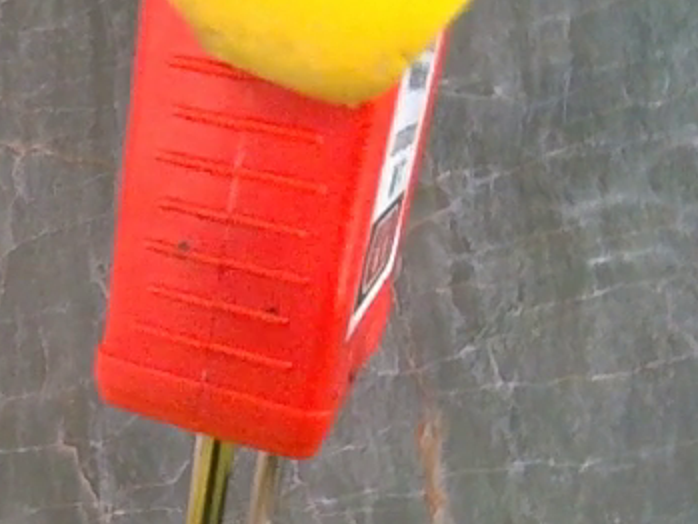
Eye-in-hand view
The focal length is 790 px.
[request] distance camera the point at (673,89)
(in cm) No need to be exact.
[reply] The point at (673,89) sits about 19 centimeters away.
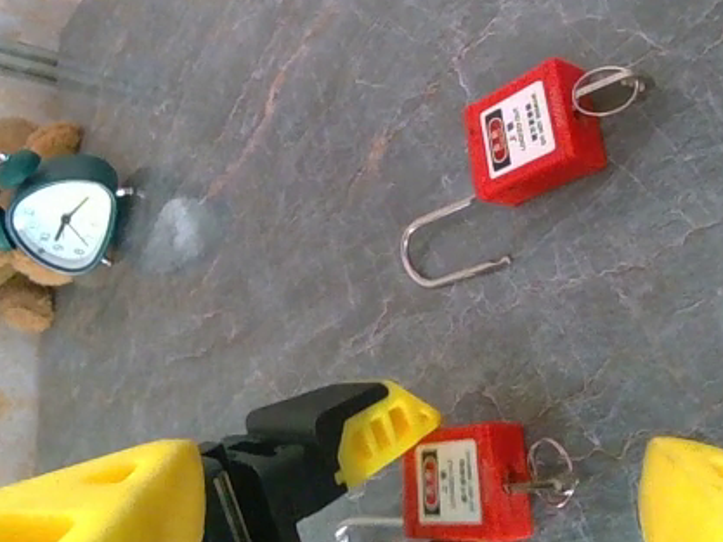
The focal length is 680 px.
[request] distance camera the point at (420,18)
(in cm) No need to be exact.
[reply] The point at (420,18) sits about 31 centimeters away.
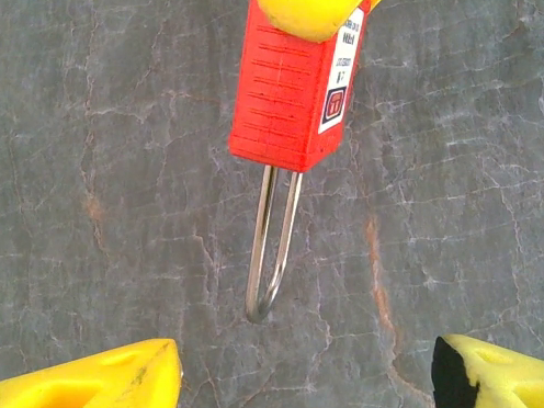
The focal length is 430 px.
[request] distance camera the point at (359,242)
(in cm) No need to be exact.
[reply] The point at (359,242) sits about 21 centimeters away.
